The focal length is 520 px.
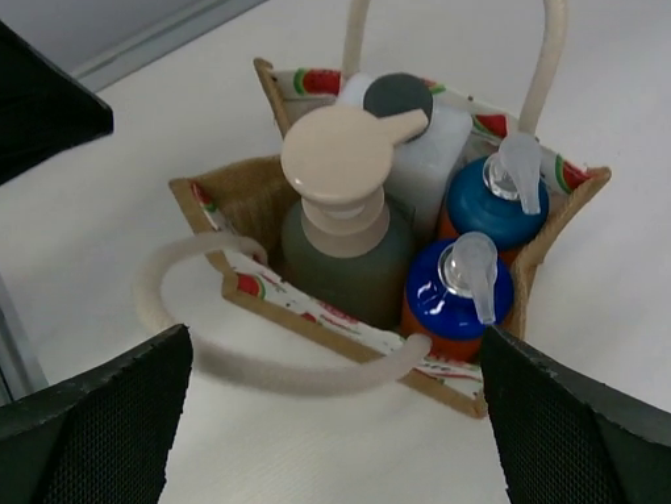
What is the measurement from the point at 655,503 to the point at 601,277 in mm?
381

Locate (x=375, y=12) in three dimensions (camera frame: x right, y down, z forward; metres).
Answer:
(0.041, -0.242, 0.525)

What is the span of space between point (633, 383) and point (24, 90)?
41.2 centimetres

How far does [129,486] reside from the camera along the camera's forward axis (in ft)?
0.35

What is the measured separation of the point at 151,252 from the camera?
1.439ft

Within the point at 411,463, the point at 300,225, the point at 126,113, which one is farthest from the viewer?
the point at 126,113

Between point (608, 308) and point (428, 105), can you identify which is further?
point (608, 308)

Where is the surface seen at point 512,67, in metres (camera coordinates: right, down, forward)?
(0.168, -0.175, 0.488)

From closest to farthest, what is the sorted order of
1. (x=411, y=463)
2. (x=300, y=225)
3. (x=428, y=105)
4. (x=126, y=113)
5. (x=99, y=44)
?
1. (x=428, y=105)
2. (x=300, y=225)
3. (x=411, y=463)
4. (x=126, y=113)
5. (x=99, y=44)

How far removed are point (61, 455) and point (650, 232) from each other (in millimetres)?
455

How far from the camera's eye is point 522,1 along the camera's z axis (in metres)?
0.52

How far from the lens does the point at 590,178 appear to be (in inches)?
10.35

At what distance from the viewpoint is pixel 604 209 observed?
427mm

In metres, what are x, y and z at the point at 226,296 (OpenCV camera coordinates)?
(-0.087, 0.036, 0.416)

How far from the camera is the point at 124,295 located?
0.43 metres

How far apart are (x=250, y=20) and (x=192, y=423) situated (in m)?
0.39

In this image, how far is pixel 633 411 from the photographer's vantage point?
0.281 feet

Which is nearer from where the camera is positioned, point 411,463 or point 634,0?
point 411,463

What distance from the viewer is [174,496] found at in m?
0.37

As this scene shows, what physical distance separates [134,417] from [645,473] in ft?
0.31

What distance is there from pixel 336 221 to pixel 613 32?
418 millimetres

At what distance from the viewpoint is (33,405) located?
0.293ft

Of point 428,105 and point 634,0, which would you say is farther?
point 634,0
